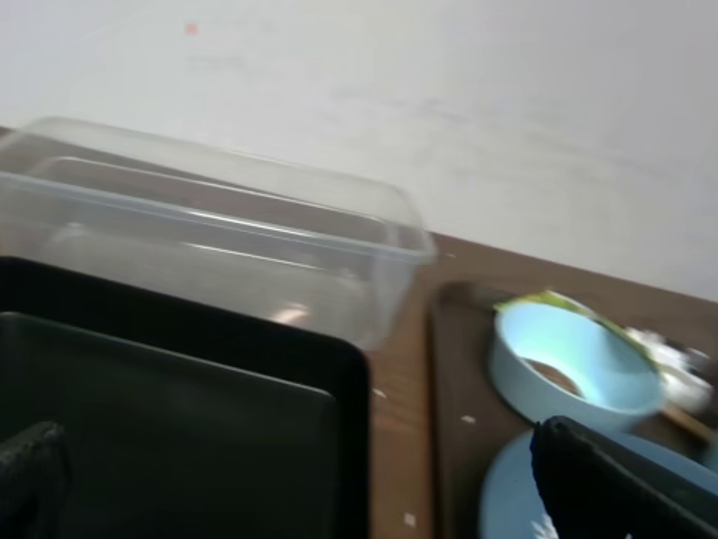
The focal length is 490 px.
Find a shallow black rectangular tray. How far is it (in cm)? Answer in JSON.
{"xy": [206, 399], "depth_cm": 31.4}
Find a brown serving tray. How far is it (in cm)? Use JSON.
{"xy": [471, 437], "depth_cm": 33.3}
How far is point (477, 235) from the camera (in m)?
0.62
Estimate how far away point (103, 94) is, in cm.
58.9
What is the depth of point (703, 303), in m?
0.62
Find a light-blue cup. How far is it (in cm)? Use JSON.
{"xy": [548, 336], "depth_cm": 41.4}
